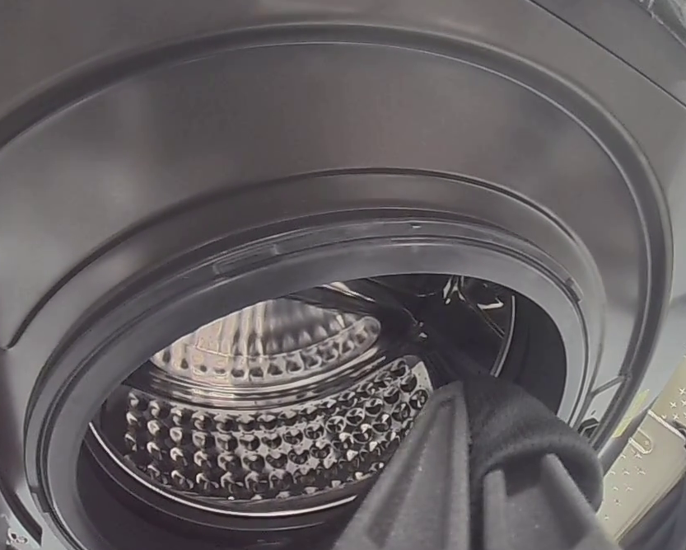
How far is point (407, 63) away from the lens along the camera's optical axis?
12.4 centimetres

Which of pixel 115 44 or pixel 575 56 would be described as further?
pixel 575 56

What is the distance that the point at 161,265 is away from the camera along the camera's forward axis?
0.470ft

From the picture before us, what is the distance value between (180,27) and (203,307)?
89 mm

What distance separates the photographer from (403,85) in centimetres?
12.9

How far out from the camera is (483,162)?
0.514 feet

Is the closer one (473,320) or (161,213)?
(161,213)

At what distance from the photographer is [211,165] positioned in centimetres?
13.1

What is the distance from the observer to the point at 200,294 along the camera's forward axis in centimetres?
14.8

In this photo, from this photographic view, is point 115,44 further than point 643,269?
No

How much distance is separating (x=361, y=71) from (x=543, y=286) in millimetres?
139

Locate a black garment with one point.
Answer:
[534,430]

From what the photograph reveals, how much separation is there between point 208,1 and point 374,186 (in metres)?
0.081

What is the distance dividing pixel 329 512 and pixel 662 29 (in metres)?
0.428

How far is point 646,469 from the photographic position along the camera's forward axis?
54.1cm

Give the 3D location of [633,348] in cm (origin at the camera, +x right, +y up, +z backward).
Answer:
(20.6, -6.5, -27.1)

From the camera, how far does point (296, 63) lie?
117 mm

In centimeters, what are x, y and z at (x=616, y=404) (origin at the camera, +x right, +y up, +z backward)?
(21.4, -11.8, -30.8)
